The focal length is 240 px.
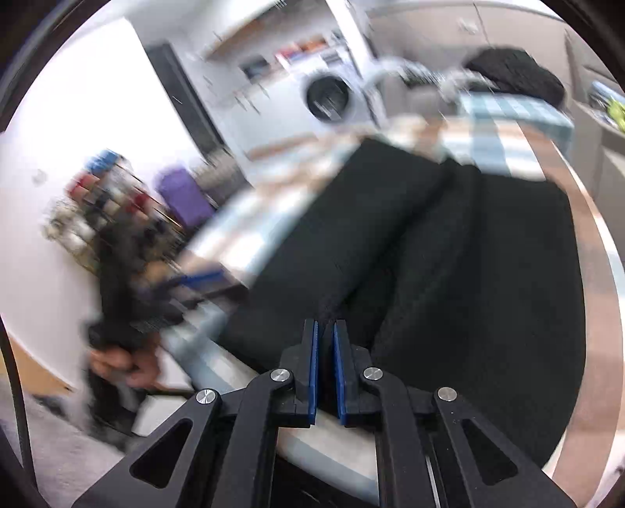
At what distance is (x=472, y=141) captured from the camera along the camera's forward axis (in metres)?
0.35

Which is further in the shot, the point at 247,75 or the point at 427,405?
the point at 247,75

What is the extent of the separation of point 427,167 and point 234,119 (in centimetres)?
325.1

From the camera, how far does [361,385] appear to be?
77 mm

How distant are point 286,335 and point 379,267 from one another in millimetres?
107

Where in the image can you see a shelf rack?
(90, 211)

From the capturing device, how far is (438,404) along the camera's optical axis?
0.197 feet

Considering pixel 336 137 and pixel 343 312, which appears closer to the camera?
pixel 343 312

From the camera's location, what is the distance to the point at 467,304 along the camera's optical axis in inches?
6.77

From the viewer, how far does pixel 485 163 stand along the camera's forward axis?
293 millimetres

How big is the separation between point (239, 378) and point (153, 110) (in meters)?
2.39

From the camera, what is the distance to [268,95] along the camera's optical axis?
7.279 feet

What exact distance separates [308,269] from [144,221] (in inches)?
70.30

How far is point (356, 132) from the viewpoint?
0.60 metres

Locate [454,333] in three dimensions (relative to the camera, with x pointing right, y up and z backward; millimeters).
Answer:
(104, -49, -162)

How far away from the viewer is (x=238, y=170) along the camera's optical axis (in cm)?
156.4

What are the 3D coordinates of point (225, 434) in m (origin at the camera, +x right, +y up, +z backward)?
(-0.033, -0.056, -0.063)

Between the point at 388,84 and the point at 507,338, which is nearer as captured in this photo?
the point at 507,338
